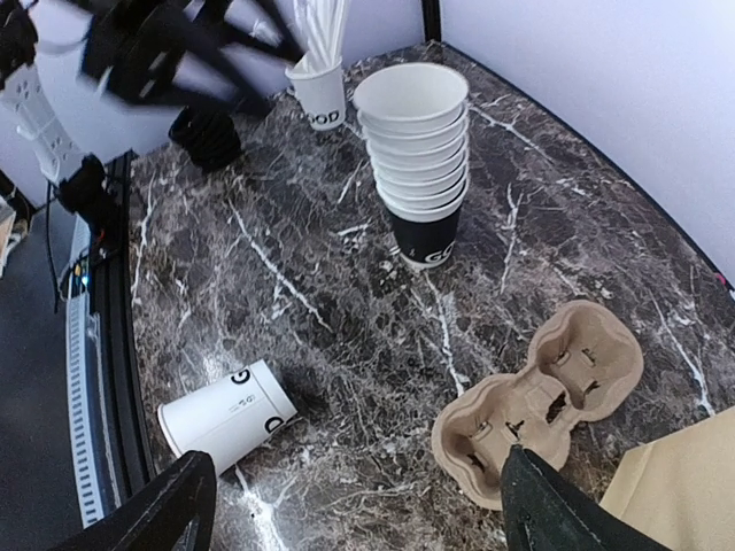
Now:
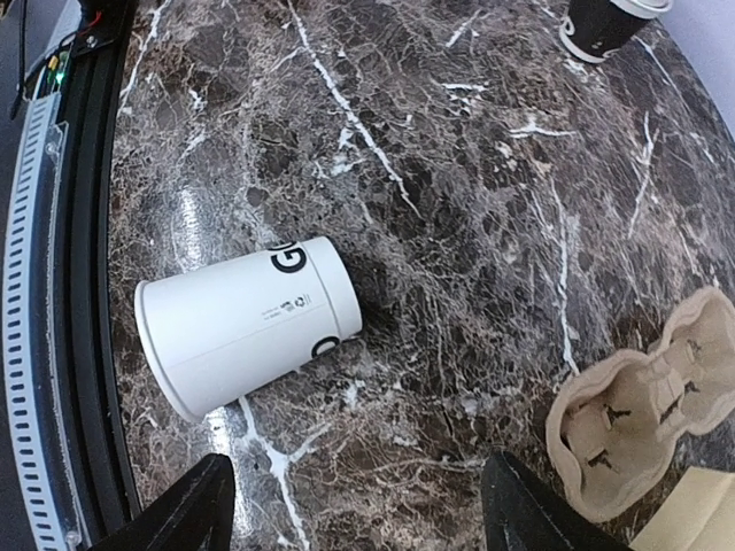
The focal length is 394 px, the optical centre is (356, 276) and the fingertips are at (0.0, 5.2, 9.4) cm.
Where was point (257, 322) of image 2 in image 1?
[227, 414]
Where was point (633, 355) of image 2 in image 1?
[498, 377]
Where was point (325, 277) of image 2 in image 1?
[262, 382]
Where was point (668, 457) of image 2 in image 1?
[565, 446]
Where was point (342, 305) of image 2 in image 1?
[275, 396]
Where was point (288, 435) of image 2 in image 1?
[270, 490]
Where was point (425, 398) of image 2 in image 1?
[356, 448]
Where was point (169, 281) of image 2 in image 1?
[176, 402]
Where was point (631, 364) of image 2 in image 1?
[500, 384]
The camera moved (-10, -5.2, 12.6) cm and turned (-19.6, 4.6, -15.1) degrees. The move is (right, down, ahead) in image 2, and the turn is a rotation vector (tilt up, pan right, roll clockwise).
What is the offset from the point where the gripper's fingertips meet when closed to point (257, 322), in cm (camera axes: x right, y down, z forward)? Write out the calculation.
In image 1: (227, 414)
Lens distortion: too large to triangulate
Depth by eye: about 19.1 cm
Right of the camera = (x - centre x) * depth / focal length = (257 - 356) * 19.1 / 394 = -4.8 cm
Down from the camera = (y - centre y) * depth / focal length = (322 - 276) * 19.1 / 394 = 2.2 cm
From the fingertips = (right, down, depth) - fingertips = (-4.8, 2.2, 19.1) - (0.0, 5.2, 9.4) = (-4.8, -3.0, 9.7) cm
If I closed now, would that point be between the fingertips? no
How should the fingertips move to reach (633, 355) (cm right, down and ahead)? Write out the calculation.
In image 1: (498, 377)
Lens distortion: too large to triangulate
Depth by eye: about 21.4 cm
Right of the camera: about 18.4 cm
Down from the camera: about 5.3 cm
From the fingertips = (right, down, depth) - fingertips = (18.4, 5.3, 21.4) - (0.0, 5.2, 9.4) = (18.4, 0.1, 12.0) cm
If I closed now, would that point be between the fingertips? no
